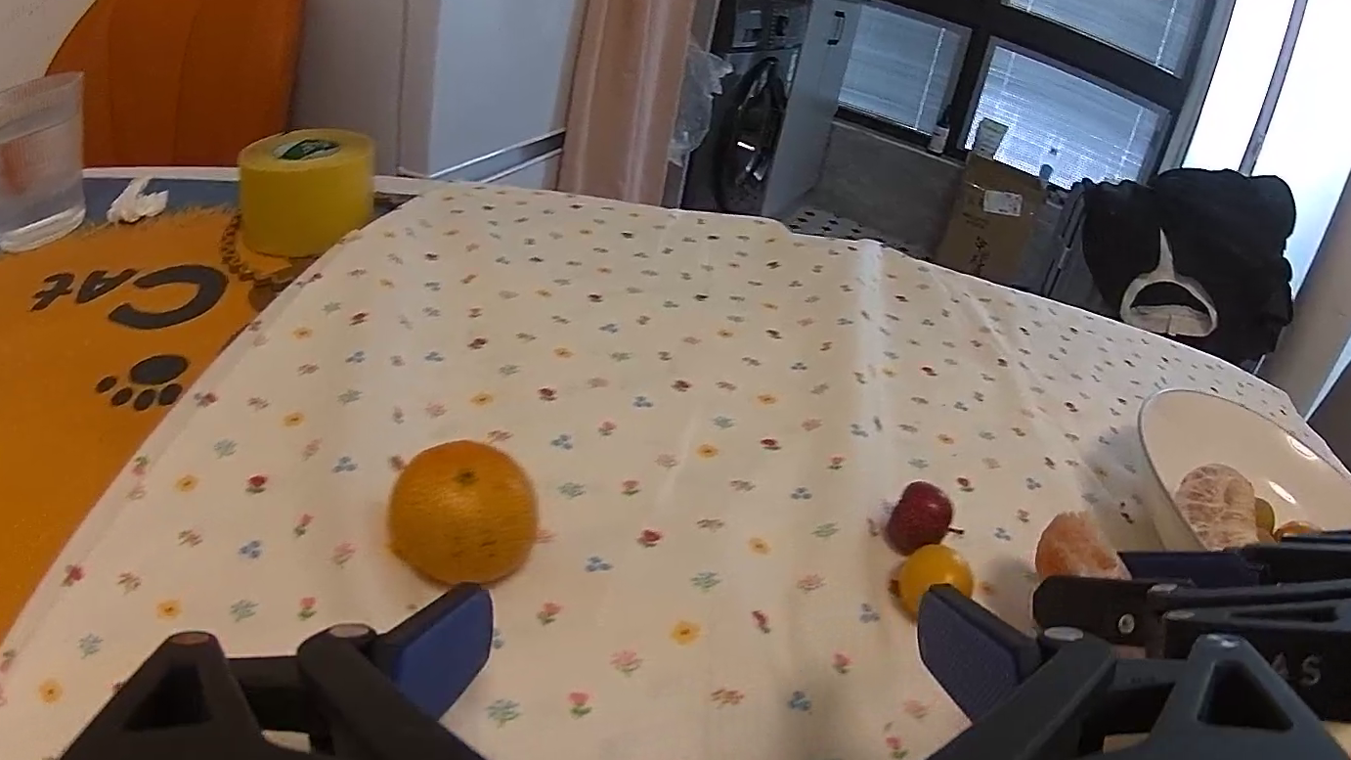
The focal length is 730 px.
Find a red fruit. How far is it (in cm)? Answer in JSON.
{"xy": [923, 514], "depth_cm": 24.3}
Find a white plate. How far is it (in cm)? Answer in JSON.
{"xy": [1184, 430], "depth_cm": 31.9}
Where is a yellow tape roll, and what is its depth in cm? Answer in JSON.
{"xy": [304, 197], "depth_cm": 32.7}
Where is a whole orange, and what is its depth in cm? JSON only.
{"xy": [461, 506], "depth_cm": 18.6}
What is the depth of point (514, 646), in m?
0.19
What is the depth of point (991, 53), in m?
2.36
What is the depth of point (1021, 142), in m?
2.48
